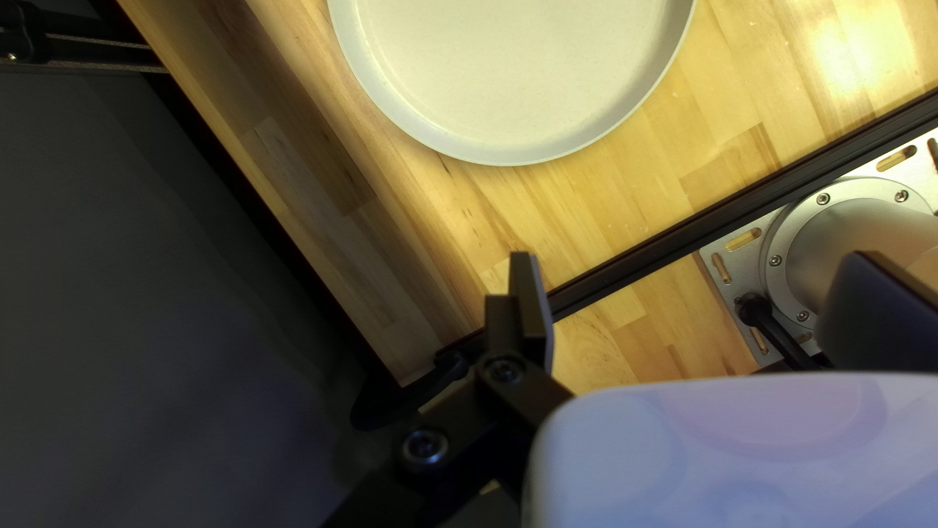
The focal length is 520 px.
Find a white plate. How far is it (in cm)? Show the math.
Position in the image: (506, 79)
Endpoints: (359, 82), (657, 82)
Size in the image = 657 − 359 = 298 px
Actual size ≈ 21.3 cm
Depth = focal length × actual size ÷ size in the image = 520 × 21.3 ÷ 298 = 37.2 cm
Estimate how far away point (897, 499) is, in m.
0.062
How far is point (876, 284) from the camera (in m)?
0.129
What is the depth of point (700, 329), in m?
0.443
